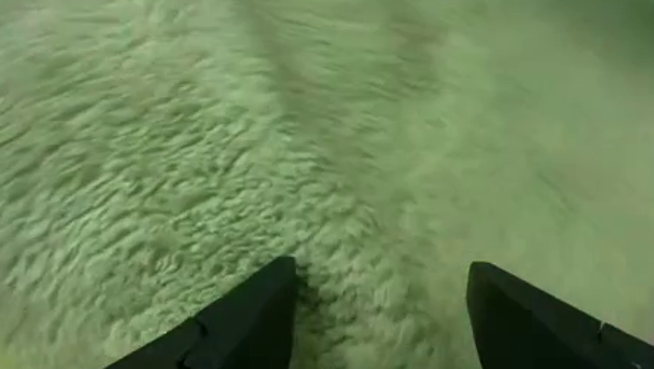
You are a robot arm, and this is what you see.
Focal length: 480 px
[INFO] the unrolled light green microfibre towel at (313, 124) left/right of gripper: left
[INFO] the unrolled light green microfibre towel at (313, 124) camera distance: 5 in
